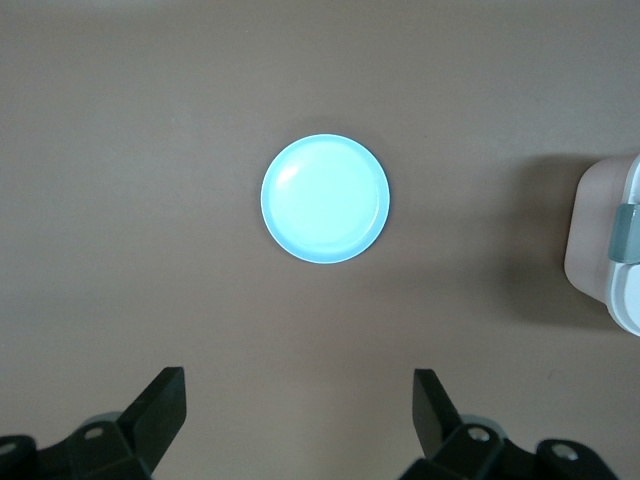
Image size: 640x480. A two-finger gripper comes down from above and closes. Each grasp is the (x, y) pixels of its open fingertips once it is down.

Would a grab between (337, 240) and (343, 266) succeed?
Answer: Yes

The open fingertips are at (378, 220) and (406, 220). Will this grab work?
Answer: No

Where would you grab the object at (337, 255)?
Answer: [[267, 159], [294, 178]]

